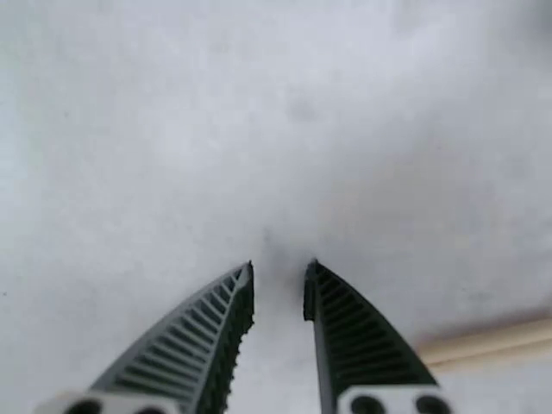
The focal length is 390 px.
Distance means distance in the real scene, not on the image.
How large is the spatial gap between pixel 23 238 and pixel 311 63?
12.8cm

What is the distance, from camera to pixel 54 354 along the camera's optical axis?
160 millimetres

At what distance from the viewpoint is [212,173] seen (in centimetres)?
14.1

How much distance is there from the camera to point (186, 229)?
146 mm

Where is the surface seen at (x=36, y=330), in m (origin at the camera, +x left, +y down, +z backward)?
(0.097, 0.050, -0.159)

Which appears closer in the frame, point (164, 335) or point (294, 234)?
point (164, 335)

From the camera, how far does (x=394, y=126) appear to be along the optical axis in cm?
13.1

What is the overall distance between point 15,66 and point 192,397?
0.443ft

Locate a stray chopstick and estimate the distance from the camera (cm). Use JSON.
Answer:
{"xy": [483, 341], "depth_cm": 13.8}

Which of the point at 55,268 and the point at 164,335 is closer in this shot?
the point at 164,335

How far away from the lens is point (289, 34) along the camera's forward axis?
0.427 ft

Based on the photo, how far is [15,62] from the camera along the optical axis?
0.467ft

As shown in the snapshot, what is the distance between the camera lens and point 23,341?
0.161m

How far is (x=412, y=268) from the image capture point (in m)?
0.139

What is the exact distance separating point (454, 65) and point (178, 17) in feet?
0.305

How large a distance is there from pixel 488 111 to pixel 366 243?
0.192ft

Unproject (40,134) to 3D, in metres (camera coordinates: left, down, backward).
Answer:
(0.087, -0.027, -0.145)
